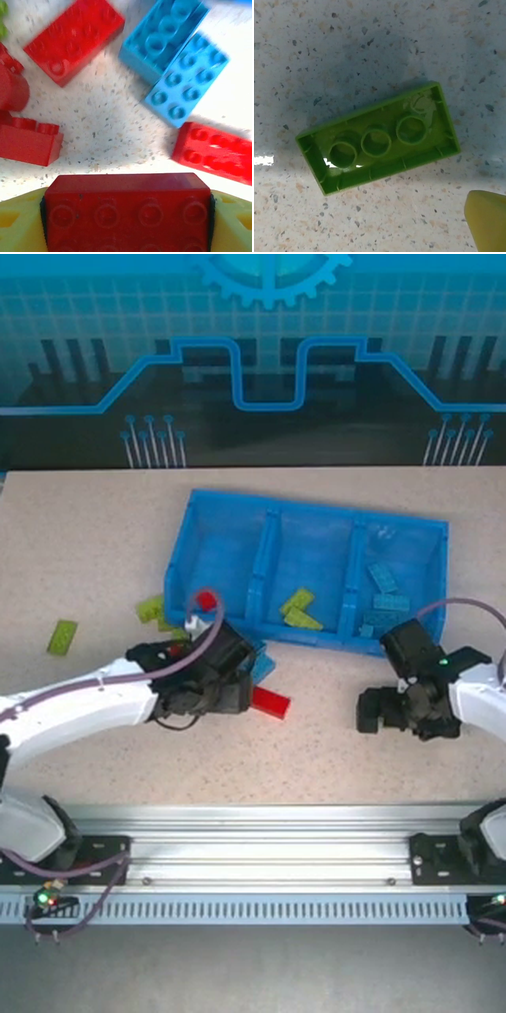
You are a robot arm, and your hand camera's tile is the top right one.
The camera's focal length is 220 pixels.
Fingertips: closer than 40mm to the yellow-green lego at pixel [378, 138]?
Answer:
Yes
